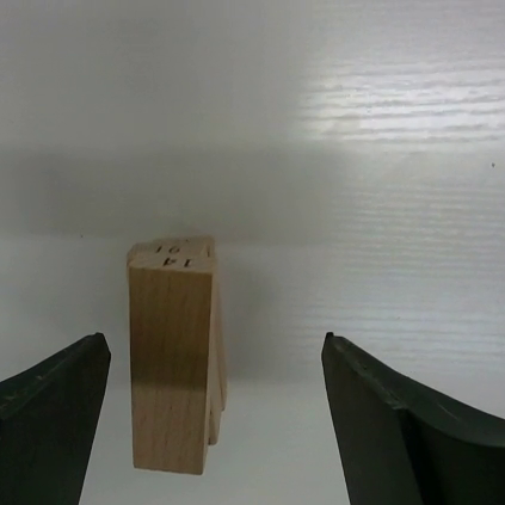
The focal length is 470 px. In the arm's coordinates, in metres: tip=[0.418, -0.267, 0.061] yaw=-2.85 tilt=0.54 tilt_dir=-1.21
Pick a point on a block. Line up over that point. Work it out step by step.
Block: pixel (177, 344)
Spot straight below the gripper: (212, 344)
Offset right in the picture ≈ -0.011 m
Offset up in the picture ≈ 0.003 m
Picture right, in the arm's axes = (cos(yaw), sin(yaw)) = (cos(-2.85), sin(-2.85)) = (-0.958, -0.287)
Picture up, in the arm's axes = (-sin(yaw), cos(yaw)) = (0.287, -0.958)
Move = offset right * picture right + offset up * picture up = -0.011 * (-0.958, -0.287) + 0.003 * (0.287, -0.958) = (0.011, 0.000) m
Goal = tip + move = (0.418, -0.267) + (0.011, 0.000) = (0.429, -0.267) m
Length of the move = sqrt(0.011^2 + 0.000^2) = 0.011 m
Lined up before the move (within 0.02 m)? 0.011 < 0.02, so yes
